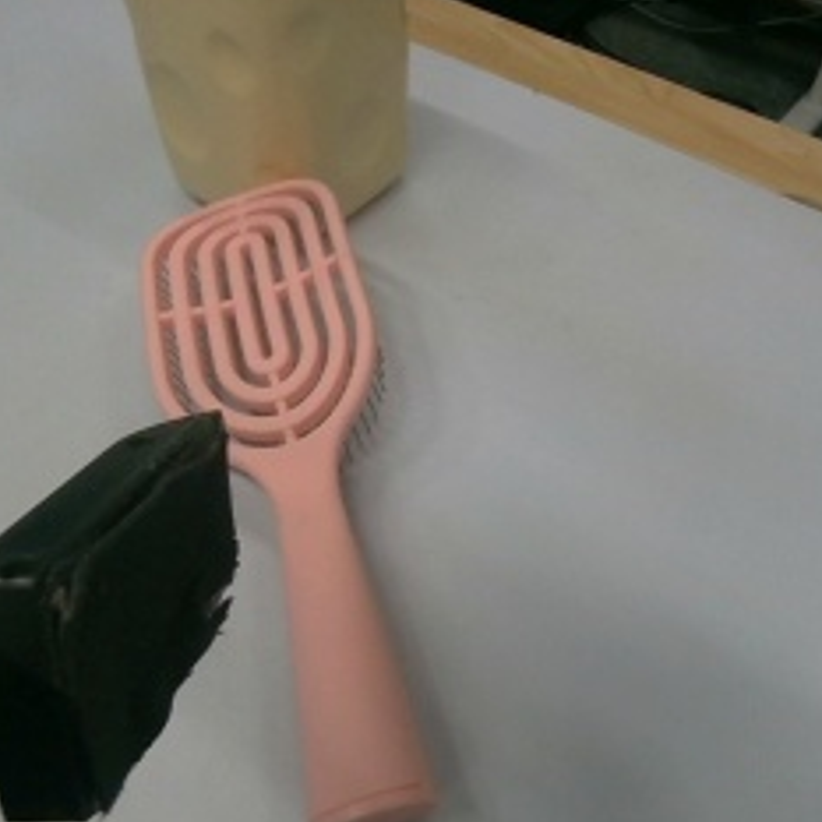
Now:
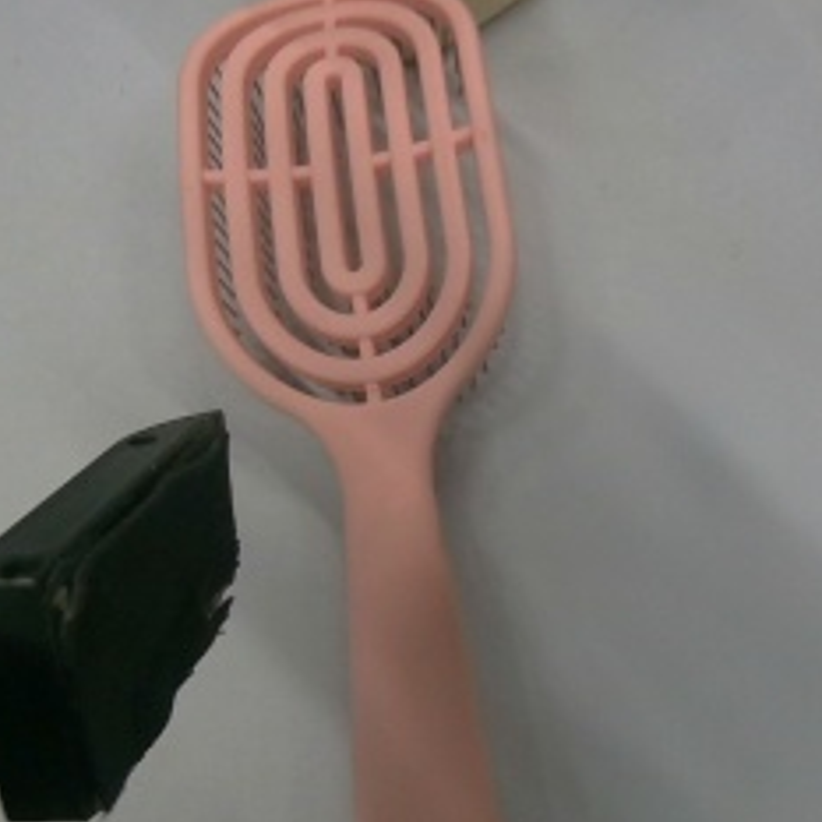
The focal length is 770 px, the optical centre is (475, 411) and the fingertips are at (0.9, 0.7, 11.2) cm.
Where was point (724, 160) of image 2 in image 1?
[551, 268]
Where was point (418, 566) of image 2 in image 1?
[340, 563]
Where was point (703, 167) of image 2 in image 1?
[536, 275]
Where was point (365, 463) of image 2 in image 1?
[290, 489]
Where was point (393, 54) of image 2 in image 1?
[284, 225]
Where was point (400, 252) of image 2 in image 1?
[298, 342]
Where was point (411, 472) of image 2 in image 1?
[325, 490]
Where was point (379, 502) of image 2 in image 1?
[304, 517]
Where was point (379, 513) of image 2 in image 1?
[304, 526]
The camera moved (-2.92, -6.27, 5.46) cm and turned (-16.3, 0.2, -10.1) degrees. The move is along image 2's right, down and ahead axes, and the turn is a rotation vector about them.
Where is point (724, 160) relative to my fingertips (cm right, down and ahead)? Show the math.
In image 1: (551, 268)
Lens distortion: small
Corrected for the turn = (551, 268) rotated by (16.3, -0.2, 10.1) degrees = (602, 41)
Shift in x = 602 - 724 = -122 px
Pixels from centre = 602 - 475 = 127 px
Depth = (focal length * move right - pixels from centre * move ahead) / shift = (770 * (-2.92) - 127 * 5.46) / (-122) = (-2248.4 - 693.42) / (-122) = -2941.82 / (-122) = 24.1 cm
Right of the camera = (x - centre x) * depth / focal length = (724 - 475) * 24.1 / 770 = 7.8 cm
Down from the camera = (y - centre y) * depth / focal length = (160 - 411) * 24.1 / 770 = -7.9 cm
From the fingertips = (right, down, depth) - fingertips = (7.8, -7.9, 24.1) - (0.9, 0.7, 11.2) = (6.9, -8.6, 12.9) cm
Between the fingers? no
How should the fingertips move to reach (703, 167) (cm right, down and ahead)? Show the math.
In image 1: (536, 275)
Lens distortion: small
Corrected for the turn = (536, 275) rotated by (16.3, -0.2, 10.1) degrees = (585, 46)
Shift in y = 46 - 167 = -121 px
Pixels from centre = 46 - 411 = -365 px
Depth = (focal length * move down - pixels from centre * move ahead) / shift = (770 * (-6.27) - (-365) * 5.46) / (-121) = (-4827.9 - (-1992.9)) / (-121) = -2835 / (-121) = 23.4 cm
Right of the camera = (x - centre x) * depth / focal length = (703 - 475) * 23.4 / 770 = 6.9 cm
Down from the camera = (y - centre y) * depth / focal length = (167 - 411) * 23.4 / 770 = -7.4 cm
From the fingertips = (right, down, depth) - fingertips = (6.9, -7.4, 23.4) - (0.9, 0.7, 11.2) = (6.0, -8.1, 12.2) cm
Between the fingers? no
